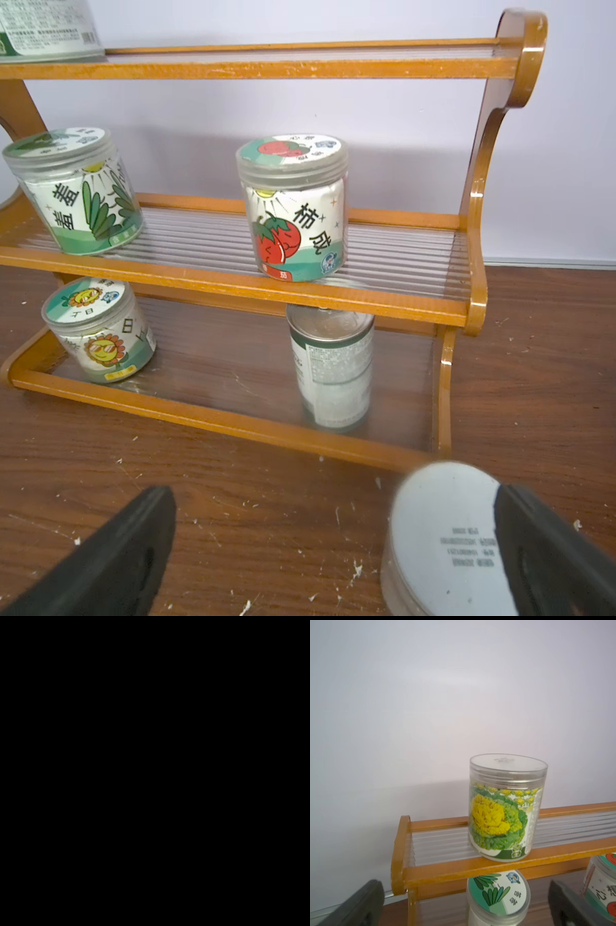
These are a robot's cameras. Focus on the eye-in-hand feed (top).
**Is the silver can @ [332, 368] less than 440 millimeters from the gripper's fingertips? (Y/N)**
Y

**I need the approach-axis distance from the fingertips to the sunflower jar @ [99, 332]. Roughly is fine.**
about 248 millimeters

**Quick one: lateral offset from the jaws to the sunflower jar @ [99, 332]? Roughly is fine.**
233 millimeters left

